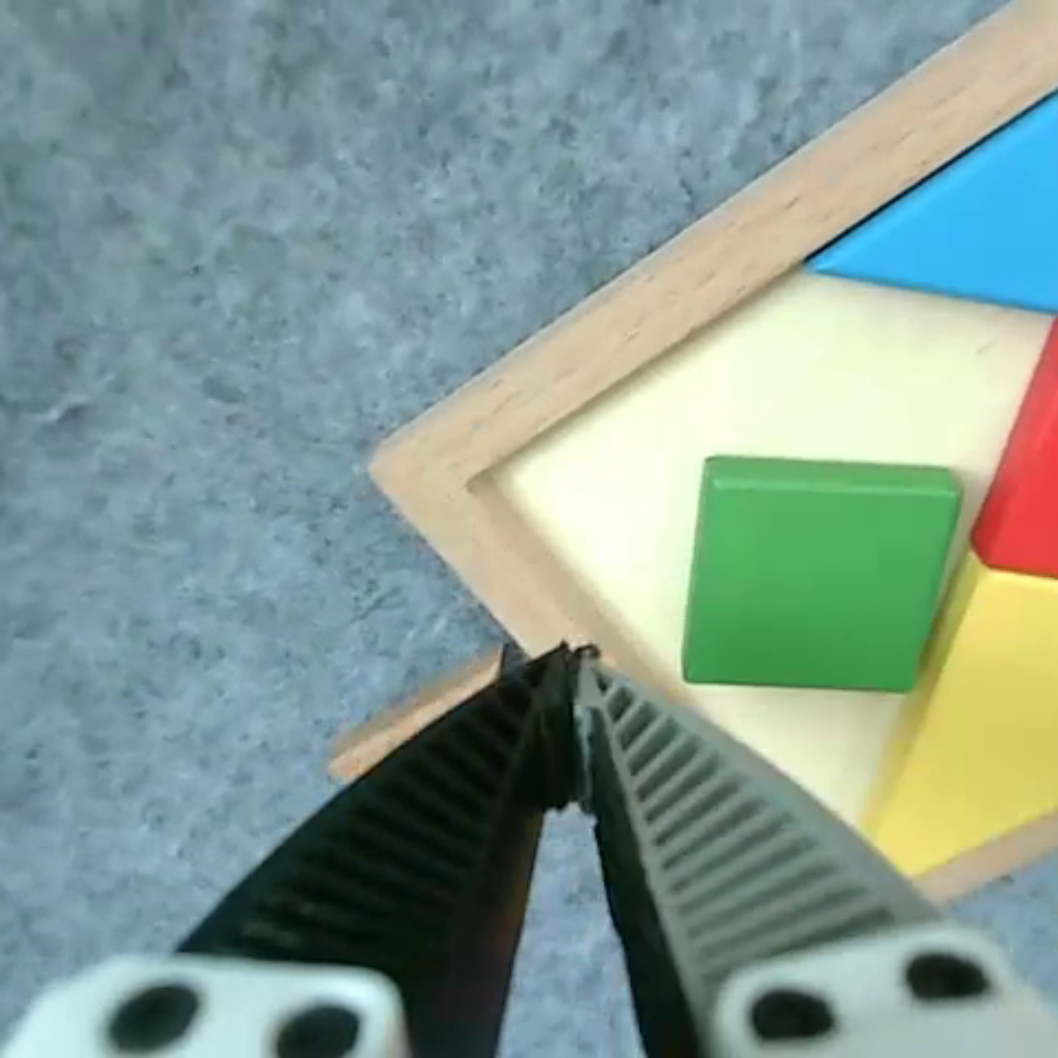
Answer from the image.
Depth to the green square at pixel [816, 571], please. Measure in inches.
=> 5.6 in
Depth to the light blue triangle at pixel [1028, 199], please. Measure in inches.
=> 4.7 in
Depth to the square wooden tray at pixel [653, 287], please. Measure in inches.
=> 4.9 in
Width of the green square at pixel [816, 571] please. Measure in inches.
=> 1.5 in
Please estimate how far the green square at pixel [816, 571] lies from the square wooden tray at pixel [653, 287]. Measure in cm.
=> 4.7 cm
